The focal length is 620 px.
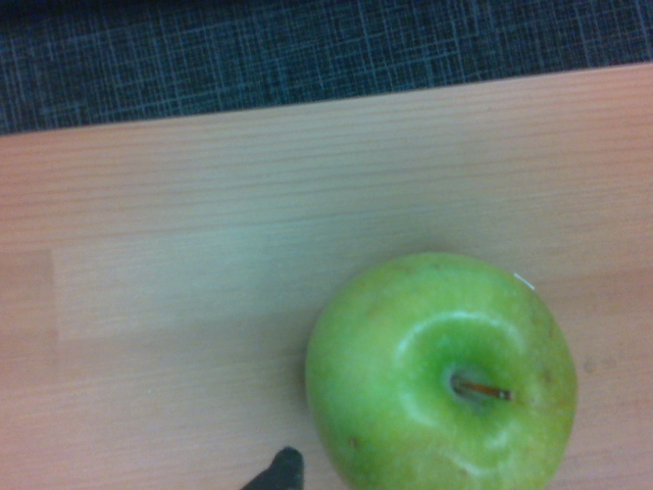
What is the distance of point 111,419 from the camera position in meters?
0.20

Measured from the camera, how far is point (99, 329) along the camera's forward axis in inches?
7.85

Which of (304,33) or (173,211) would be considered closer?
(173,211)

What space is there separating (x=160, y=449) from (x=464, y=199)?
0.13m

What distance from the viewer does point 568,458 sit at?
0.20m

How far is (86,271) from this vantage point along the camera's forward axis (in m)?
0.20

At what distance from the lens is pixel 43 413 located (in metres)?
0.20

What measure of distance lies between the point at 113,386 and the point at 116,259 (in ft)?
0.14

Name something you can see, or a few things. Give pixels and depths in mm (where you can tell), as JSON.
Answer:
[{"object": "apple", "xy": [441, 373]}, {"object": "reddish-brown wooden tabletop", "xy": [205, 256], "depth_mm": 198}]

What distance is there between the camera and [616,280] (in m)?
0.20

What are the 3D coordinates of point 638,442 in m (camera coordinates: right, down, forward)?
(0.103, 0.067, 0.206)

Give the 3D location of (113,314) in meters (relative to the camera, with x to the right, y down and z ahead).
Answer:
(-0.068, 0.024, 0.199)

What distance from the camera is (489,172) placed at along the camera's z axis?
20.2 cm

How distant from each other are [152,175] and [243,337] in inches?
2.34

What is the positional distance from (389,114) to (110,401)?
12.9cm

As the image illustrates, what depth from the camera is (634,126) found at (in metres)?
0.20

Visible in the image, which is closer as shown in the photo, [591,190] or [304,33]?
[591,190]

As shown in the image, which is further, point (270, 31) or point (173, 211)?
point (270, 31)
